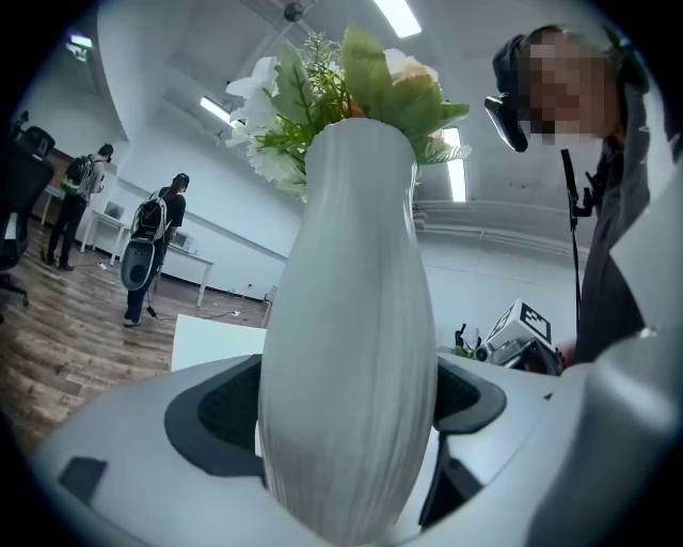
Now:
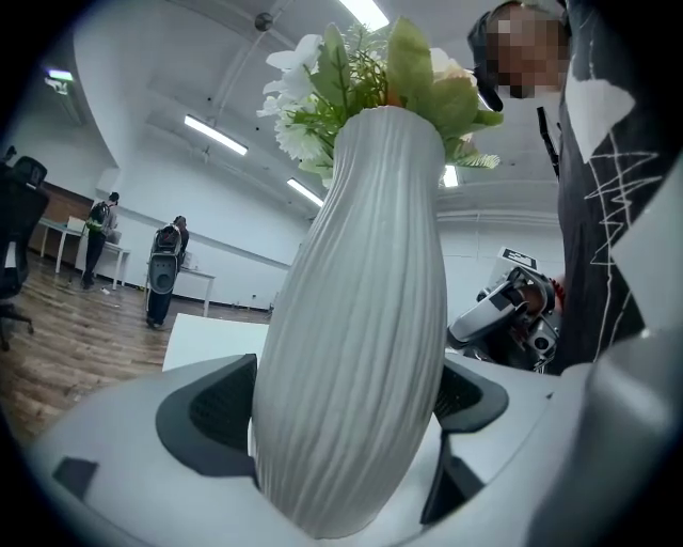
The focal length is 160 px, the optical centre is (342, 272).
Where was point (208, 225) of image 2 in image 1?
[214, 210]
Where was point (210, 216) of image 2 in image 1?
[215, 201]
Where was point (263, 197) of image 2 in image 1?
[270, 187]
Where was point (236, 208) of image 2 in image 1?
[242, 196]
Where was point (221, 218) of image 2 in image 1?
[226, 204]
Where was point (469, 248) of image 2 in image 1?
[468, 264]
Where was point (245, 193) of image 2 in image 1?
[253, 182]
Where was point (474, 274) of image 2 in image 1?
[470, 290]
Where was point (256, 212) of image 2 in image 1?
[262, 201]
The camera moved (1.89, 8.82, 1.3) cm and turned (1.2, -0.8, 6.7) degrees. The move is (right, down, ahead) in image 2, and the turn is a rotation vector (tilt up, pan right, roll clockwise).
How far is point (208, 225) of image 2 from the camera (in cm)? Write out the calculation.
Match in image 1: (214, 210)
Lens distortion: too large to triangulate
Depth by eye ~ 305.7 cm
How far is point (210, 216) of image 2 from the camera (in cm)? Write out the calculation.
Match in image 1: (215, 201)
Lens distortion: too large to triangulate
Depth by eye ~ 304.4 cm
